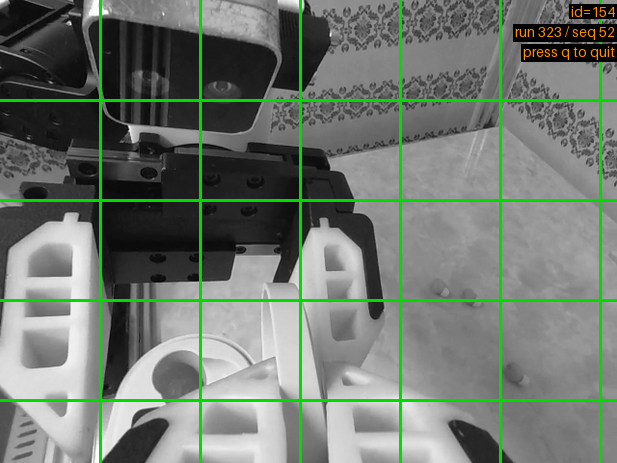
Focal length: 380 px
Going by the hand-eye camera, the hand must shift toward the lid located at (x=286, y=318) up.
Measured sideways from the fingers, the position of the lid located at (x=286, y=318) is 6 mm to the left.
